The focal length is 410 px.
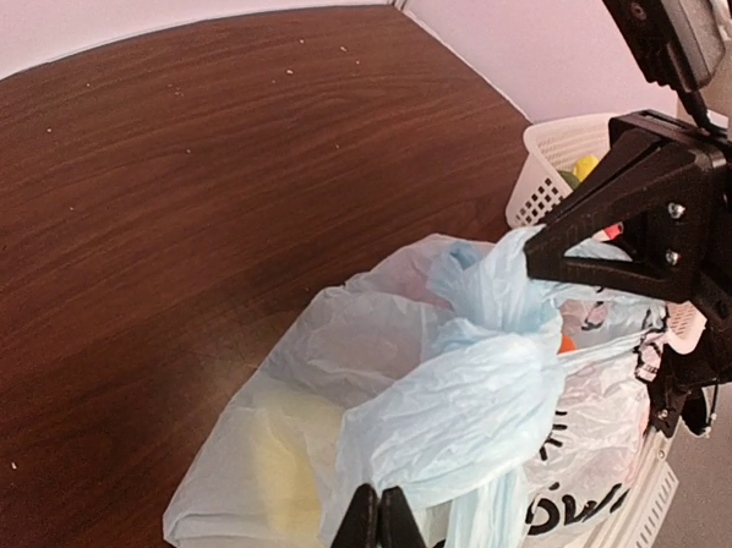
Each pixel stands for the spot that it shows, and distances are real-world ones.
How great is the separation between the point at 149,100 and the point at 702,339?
66.4 cm

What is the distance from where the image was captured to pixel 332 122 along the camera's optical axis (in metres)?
0.43

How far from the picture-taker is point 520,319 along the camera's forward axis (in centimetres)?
13.8

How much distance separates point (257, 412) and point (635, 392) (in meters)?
0.21

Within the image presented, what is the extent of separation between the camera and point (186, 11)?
456 mm

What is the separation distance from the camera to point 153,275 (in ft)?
0.92

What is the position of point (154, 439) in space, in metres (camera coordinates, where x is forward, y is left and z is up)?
(0.227, 0.137, -0.105)

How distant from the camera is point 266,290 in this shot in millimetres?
306

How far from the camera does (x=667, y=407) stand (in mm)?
361

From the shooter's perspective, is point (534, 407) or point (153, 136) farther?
point (153, 136)

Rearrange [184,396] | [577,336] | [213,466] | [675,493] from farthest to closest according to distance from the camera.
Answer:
[675,493]
[184,396]
[213,466]
[577,336]

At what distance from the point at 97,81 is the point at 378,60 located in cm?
37.0

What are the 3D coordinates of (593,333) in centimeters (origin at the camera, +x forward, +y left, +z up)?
(15.6, -9.6, -2.5)

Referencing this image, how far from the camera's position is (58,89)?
1.100ft

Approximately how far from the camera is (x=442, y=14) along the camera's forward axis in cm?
66.1

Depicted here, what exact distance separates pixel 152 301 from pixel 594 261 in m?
0.28

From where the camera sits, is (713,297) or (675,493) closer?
(713,297)

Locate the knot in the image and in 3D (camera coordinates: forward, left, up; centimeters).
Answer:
[512, 351], at (11.2, -4.2, -2.2)
